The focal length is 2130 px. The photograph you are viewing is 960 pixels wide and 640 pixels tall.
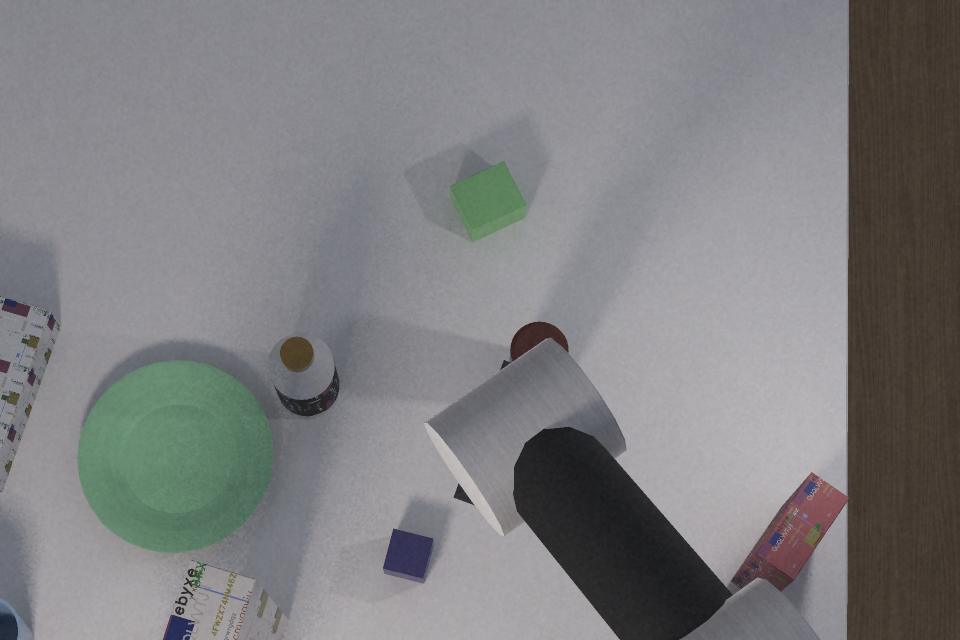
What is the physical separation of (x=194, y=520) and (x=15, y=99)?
1.532 feet

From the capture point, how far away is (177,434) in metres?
2.045

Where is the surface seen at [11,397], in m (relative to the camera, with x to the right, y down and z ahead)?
(-0.438, 0.072, 1.996)

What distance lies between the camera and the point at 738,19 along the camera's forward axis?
7.068 ft

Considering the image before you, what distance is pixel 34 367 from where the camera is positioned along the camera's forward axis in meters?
2.021

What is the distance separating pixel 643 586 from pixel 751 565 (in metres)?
0.398

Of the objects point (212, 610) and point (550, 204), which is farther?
point (550, 204)

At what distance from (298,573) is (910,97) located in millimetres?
1454

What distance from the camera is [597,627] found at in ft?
6.578

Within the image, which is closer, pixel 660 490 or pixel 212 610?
pixel 212 610

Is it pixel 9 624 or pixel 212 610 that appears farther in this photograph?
pixel 9 624

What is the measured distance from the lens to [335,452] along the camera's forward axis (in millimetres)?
2045

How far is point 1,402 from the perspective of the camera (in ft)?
6.543

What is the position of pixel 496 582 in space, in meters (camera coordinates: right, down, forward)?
(0.016, 0.248, 2.015)

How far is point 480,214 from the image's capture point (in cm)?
206.0

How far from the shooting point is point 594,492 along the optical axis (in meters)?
1.571

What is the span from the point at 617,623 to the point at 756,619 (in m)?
0.116
